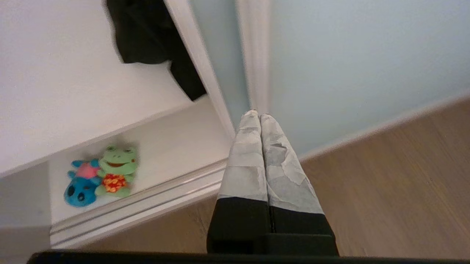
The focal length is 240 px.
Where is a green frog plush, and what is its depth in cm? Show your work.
Position in the image: (118, 164)
Opposite edges: (114, 195), (119, 149)
Span in pixels = sqrt((119 - 114)^2 + (195 - 149)^2) = 46 px
Actual span: about 17.2 cm
Distance = focal length * actual span / span in pixels = 240 * 17.2 / 46 = 89.7 cm
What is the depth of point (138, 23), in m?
0.38
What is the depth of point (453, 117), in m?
1.02
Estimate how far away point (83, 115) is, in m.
0.48
